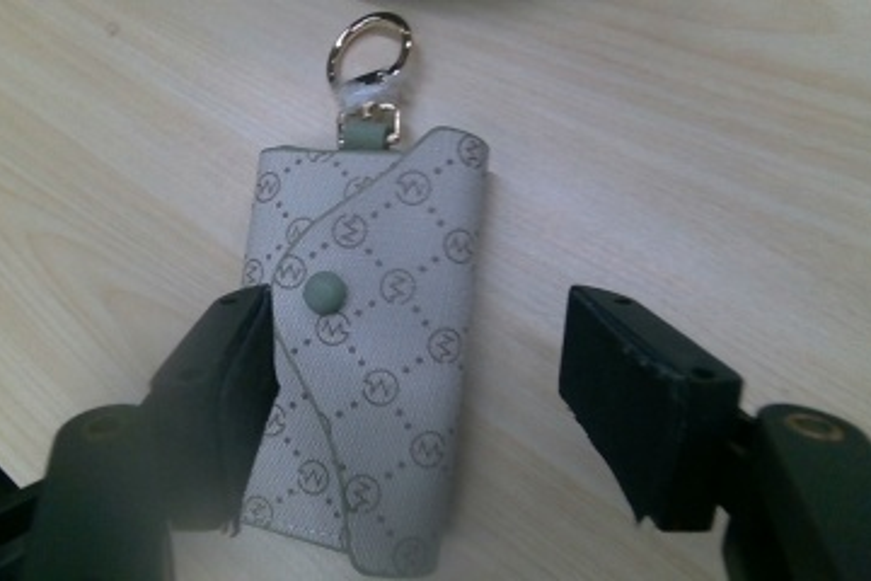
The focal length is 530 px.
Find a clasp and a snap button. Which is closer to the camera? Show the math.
Clasp: pixel (368, 49), depth ≈ 16.1 cm
Snap button: pixel (325, 291), depth ≈ 12.6 cm
Comparison: 12.6 < 16.1
Answer: snap button
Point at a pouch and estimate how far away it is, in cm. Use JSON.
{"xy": [368, 352], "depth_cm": 12.5}
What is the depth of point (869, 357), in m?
0.119
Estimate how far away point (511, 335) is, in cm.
14.1
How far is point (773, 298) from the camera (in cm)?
12.5
